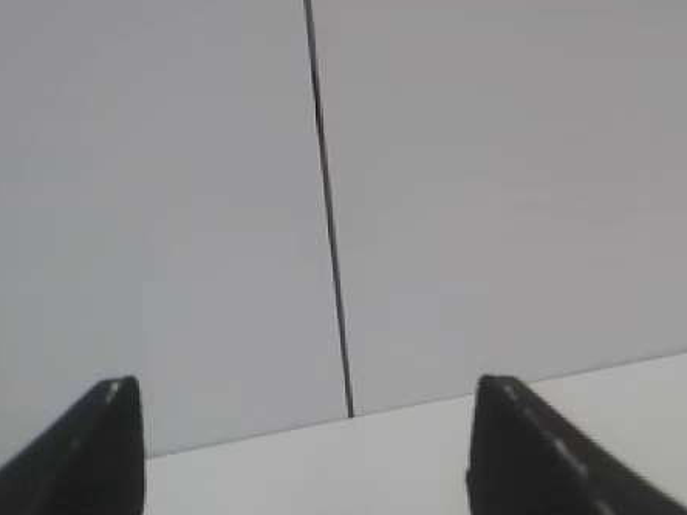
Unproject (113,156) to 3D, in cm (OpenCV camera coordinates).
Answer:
(-14.0, -6.1, 45.5)

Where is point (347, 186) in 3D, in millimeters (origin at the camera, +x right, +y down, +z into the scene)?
(2, -47, 497)

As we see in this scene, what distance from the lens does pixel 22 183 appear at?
45.2cm

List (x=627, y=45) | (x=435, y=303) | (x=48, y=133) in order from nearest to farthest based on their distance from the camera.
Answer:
(x=48, y=133), (x=627, y=45), (x=435, y=303)

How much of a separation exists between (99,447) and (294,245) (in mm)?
414

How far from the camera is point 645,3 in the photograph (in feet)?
1.581

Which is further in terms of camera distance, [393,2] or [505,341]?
[505,341]

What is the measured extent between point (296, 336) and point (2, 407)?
0.211m

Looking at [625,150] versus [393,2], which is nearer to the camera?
[393,2]

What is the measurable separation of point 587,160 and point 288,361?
0.249 meters

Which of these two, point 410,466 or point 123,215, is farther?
point 410,466

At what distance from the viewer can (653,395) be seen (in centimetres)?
59.2

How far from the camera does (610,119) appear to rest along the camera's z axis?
517mm

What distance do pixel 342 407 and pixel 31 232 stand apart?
261 mm

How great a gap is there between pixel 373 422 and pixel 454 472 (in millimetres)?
73

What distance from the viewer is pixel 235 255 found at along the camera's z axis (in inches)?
19.85

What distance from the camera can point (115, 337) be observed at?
0.515 metres

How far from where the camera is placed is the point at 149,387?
53.9 cm

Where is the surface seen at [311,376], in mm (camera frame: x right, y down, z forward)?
(-24, 88, 564)

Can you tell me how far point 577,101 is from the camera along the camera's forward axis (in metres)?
0.504

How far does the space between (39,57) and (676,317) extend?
0.497 metres

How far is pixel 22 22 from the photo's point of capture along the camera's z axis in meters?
0.407

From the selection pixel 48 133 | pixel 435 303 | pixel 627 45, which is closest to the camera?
pixel 48 133
